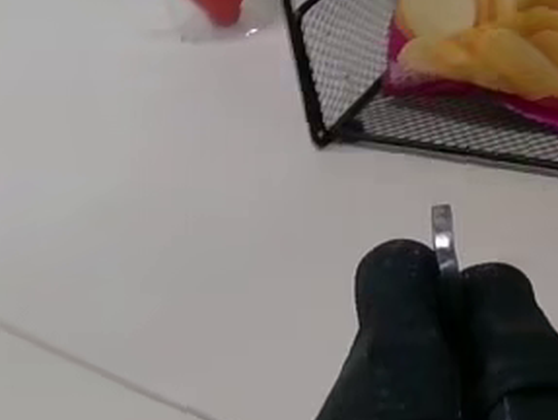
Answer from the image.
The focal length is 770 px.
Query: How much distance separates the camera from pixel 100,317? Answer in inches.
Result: Roughly 12.3 in.
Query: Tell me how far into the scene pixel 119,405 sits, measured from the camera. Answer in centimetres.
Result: It's 27.2 cm away.
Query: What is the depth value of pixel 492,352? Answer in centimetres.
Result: Somewhere near 7.3 cm.
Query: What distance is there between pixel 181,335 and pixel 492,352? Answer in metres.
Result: It's about 0.230 m.
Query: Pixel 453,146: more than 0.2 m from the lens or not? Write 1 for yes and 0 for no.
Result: 1
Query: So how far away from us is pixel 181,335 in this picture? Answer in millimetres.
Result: 294 mm.
